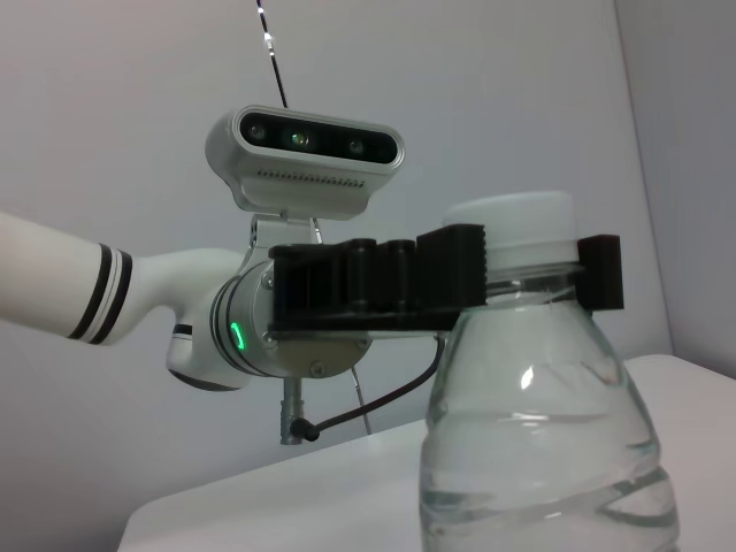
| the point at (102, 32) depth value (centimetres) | 66.8 |
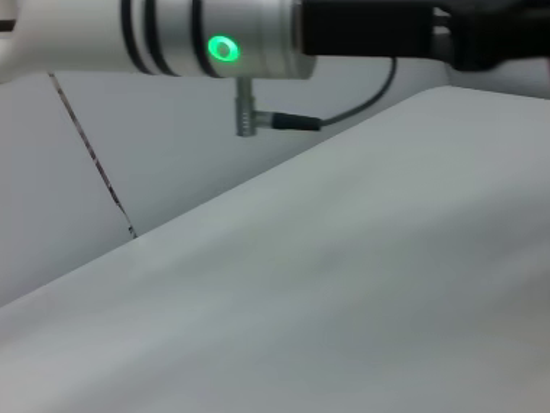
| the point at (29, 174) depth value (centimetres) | 80.2 |
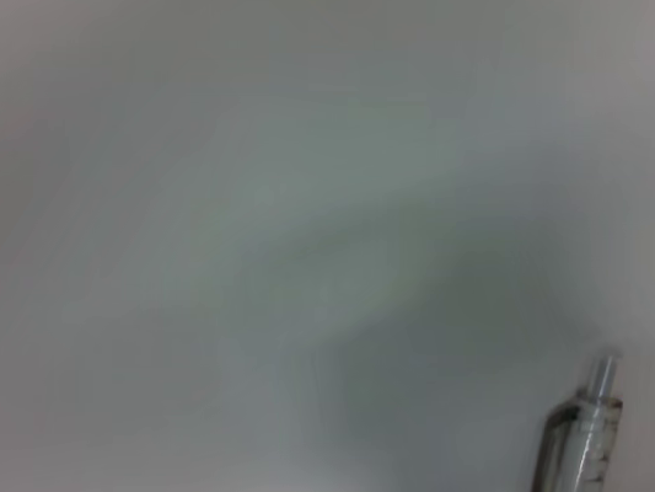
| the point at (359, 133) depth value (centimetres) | 18.6 |
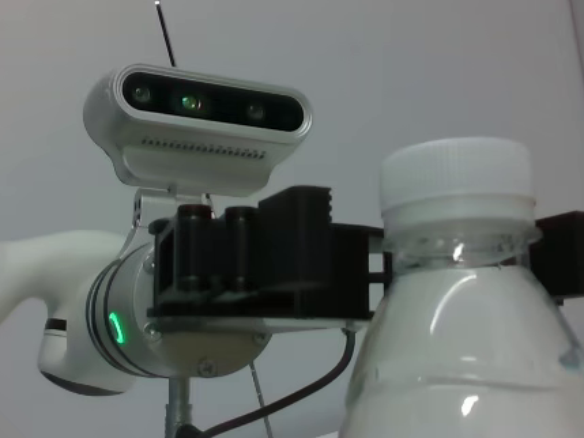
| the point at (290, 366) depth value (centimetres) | 77.0 |
